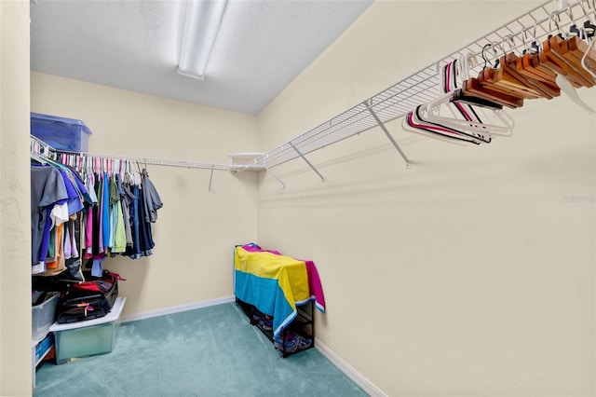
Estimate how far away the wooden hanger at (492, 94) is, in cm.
74.9
